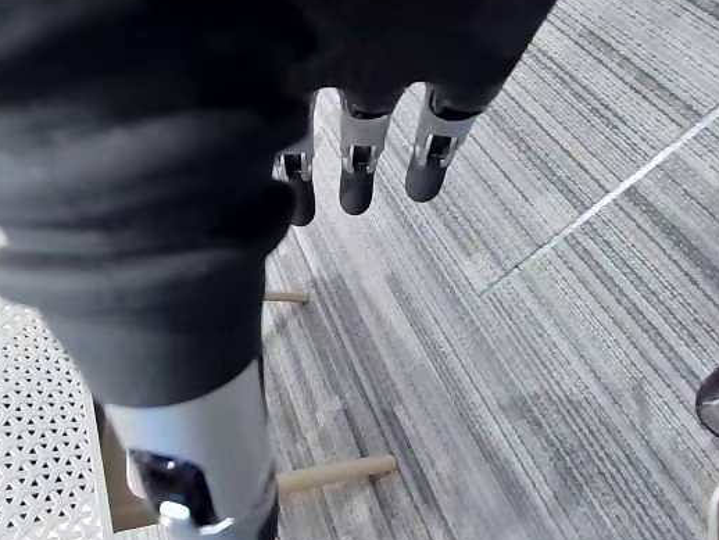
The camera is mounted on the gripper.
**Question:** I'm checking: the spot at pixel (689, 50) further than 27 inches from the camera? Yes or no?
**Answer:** No.

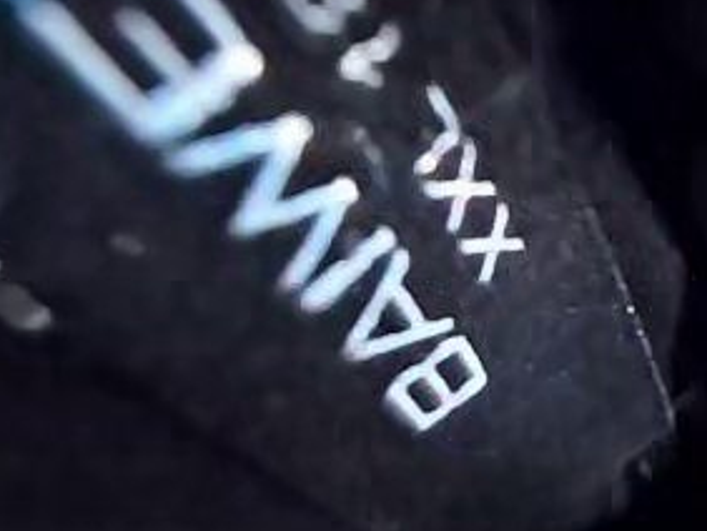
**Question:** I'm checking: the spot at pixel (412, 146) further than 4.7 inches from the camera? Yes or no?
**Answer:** No.

